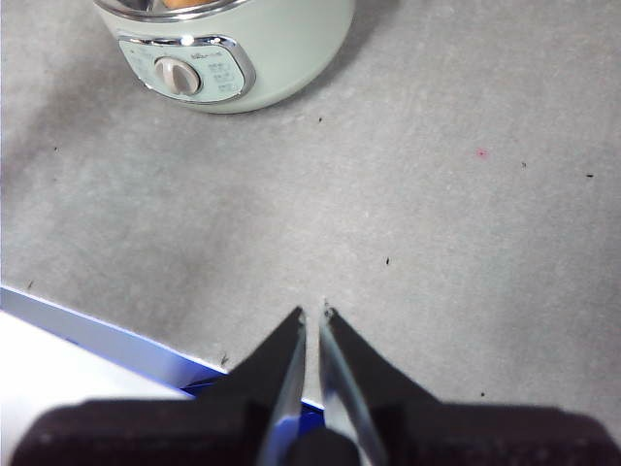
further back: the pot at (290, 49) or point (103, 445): the pot at (290, 49)
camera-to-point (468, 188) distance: 0.39 meters
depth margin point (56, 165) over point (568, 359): 0.15 meters
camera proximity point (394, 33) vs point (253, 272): point (253, 272)
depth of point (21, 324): 0.41 meters
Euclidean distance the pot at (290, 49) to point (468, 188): 0.20 meters
